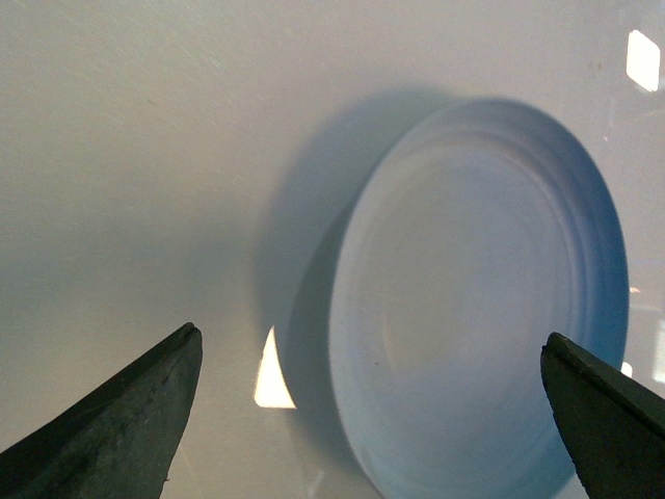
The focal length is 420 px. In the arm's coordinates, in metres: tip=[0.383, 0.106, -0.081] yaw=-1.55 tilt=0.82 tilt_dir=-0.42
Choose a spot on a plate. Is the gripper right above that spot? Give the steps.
Plate: pixel (478, 301)
Where the gripper would land: (268, 339)
Gap right in the picture ≈ 0.112 m
Gap up in the picture ≈ 0.021 m
Picture right, in the arm's axes = (cos(yaw), sin(yaw)) = (cos(-1.55), sin(-1.55)) = (0.021, -1.000)
Picture up, in the arm's axes = (-sin(yaw), cos(yaw)) = (1.000, 0.021)
Move = gap right · picture right + gap up · picture up = 0.112 · (0.021, -1.000) + 0.021 · (1.000, 0.021) = (0.023, -0.112) m
Goal = tip + move = (0.383, 0.106) + (0.023, -0.112) = (0.406, -0.006) m
Distance to move = √(0.023² + (-0.112)²) = 0.114 m
Lined up (within 0.02 m)? 0.114 ≥ 0.02, so no
